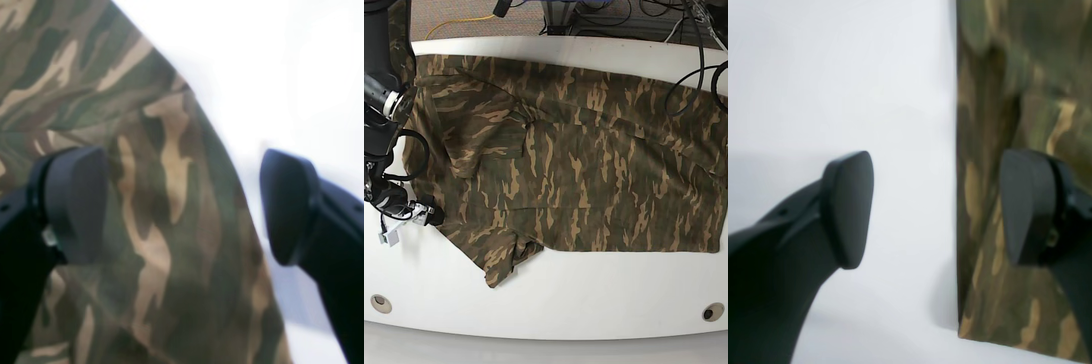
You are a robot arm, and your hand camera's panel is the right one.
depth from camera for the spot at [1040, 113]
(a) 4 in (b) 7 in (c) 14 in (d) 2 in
b
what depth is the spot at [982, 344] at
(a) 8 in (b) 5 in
a
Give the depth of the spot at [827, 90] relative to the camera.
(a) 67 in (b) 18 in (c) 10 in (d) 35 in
c
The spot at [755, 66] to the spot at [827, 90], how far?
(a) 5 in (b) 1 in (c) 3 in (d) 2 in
c
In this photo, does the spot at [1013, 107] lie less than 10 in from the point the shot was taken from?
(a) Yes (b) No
a
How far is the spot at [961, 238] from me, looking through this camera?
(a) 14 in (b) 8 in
b
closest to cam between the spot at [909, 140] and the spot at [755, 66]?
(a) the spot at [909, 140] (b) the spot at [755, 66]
a
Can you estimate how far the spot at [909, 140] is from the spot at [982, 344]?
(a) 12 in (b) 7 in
b
